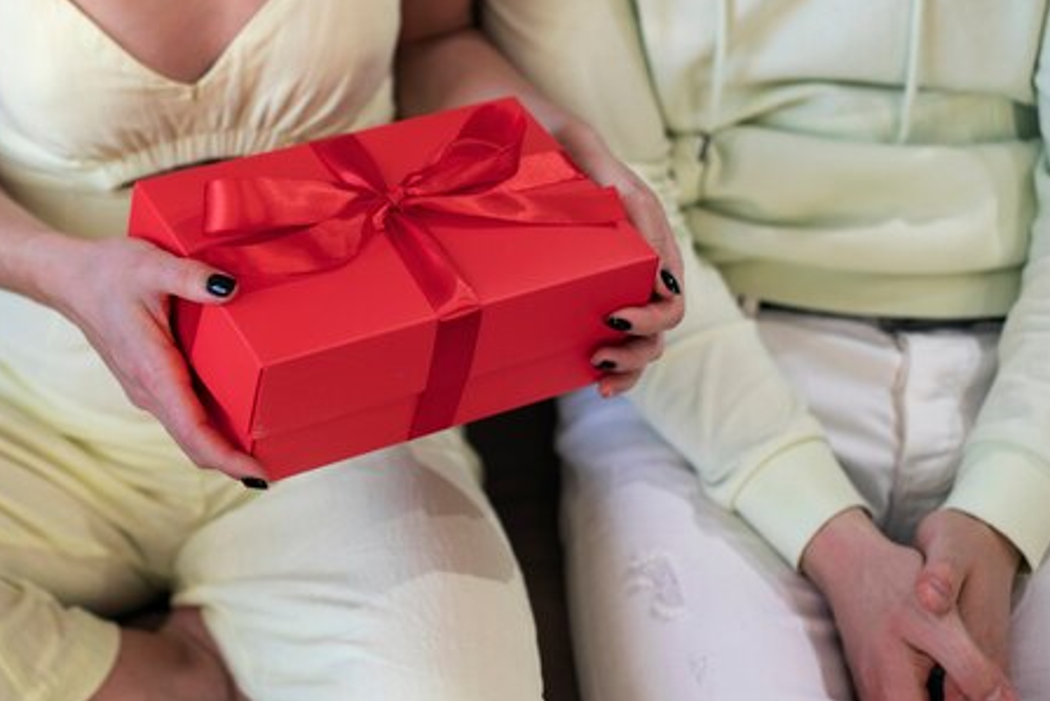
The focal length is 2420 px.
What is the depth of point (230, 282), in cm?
120.9
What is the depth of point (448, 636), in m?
1.371
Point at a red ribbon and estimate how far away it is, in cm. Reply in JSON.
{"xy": [401, 212], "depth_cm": 127.9}
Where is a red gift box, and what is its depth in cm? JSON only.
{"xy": [392, 280], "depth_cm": 124.4}
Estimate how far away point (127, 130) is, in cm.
144.1
